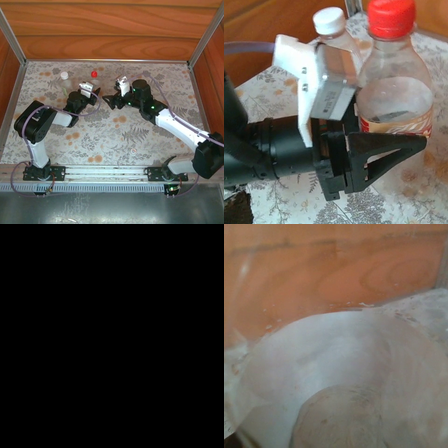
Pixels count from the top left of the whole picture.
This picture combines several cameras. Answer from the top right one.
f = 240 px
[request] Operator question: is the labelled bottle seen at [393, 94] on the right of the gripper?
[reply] yes
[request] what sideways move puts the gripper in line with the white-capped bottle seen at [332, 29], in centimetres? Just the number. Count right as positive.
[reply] -2.7
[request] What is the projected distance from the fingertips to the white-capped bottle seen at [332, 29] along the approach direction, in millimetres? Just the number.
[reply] 254
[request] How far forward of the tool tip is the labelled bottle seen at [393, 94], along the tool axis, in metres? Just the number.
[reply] 0.106
